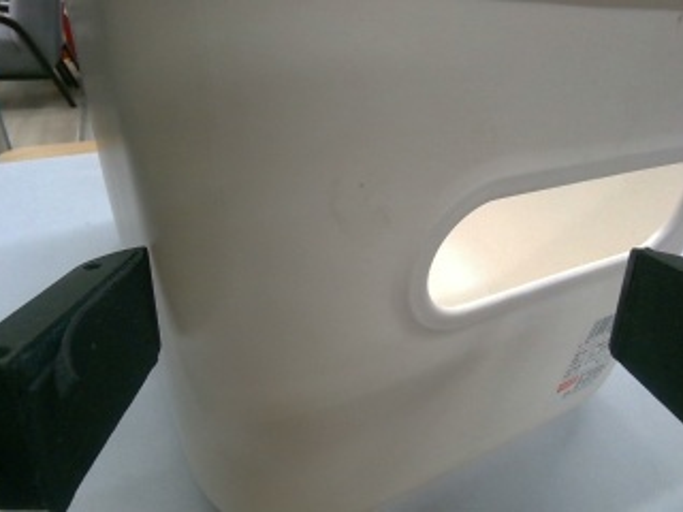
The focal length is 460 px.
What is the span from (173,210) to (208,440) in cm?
5.2

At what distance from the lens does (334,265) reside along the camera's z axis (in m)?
0.07

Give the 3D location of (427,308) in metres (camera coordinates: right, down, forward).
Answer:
(0.015, 0.009, 0.082)

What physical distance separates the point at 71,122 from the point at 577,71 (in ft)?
7.70

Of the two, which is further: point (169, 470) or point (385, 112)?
point (169, 470)

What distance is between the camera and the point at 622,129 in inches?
3.81

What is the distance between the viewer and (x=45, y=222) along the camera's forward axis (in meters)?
0.30

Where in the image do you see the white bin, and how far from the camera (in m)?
[417,214], 0.069 m

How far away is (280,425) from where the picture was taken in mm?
93

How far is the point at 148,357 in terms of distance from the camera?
0.08 meters

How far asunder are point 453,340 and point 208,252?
55 millimetres

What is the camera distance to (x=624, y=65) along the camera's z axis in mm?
87

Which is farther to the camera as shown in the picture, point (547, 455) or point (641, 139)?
point (547, 455)

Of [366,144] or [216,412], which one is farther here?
[216,412]

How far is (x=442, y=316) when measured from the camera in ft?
0.29

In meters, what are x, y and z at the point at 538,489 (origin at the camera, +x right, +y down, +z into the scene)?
(0.071, 0.084, 0.166)

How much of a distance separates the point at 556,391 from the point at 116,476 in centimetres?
16.1

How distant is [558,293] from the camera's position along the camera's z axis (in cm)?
12.3

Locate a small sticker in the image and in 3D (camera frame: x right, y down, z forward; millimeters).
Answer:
[590, 357], at (87, 35, 163)
